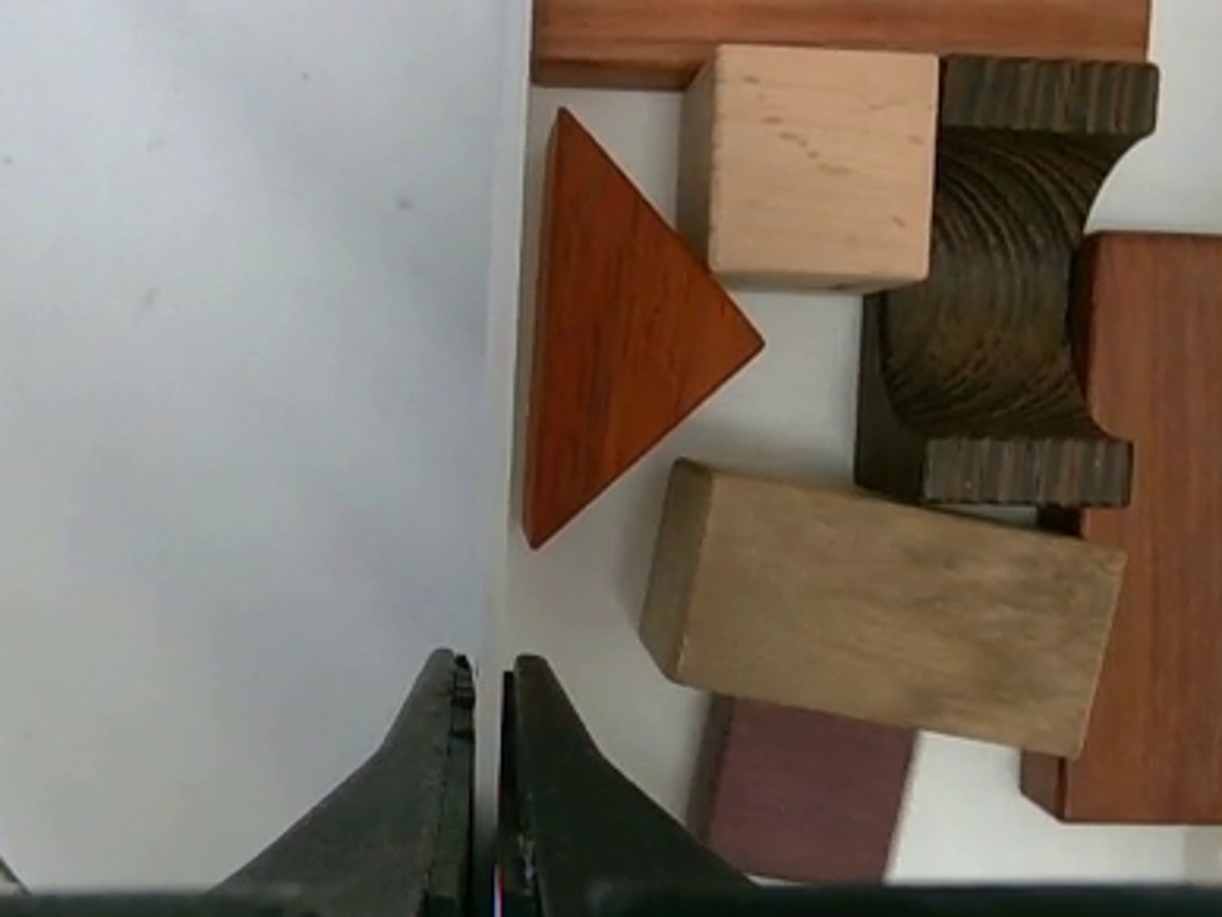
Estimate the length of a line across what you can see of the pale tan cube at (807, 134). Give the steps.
Real size ~ 3.5 cm
Opposite edges: (800, 285), (812, 52)
Size in pixels = sqrt((812 - 800)**2 + (285 - 52)**2) = 233 px
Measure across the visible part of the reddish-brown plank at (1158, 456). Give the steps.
Real size ~ 9.1 cm
Opposite edges: (1129, 819), (1176, 235)
Size in pixels = sqrt((1176 - 1129)**2 + (819 - 235)**2) = 586 px
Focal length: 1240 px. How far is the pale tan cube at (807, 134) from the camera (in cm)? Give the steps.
Distance from the camera = focal length * real size / size in pixels = 1240 * 3.5 / 233 = 18.6 cm
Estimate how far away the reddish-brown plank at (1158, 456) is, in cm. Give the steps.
Distance from the camera = focal length * real size / size in pixels = 1240 * 9.1 / 586 = 19.3 cm
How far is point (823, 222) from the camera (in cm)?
18.4
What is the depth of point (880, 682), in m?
0.185
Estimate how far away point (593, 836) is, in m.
0.090
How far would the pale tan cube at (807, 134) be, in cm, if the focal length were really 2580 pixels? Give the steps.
Distance from the camera = focal length * real size / size in pixels = 2580 * 3.5 / 233 = 38.8 cm
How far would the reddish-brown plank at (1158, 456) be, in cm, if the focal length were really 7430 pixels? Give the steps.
Distance from the camera = focal length * real size / size in pixels = 7430 * 9.1 / 586 = 115.4 cm
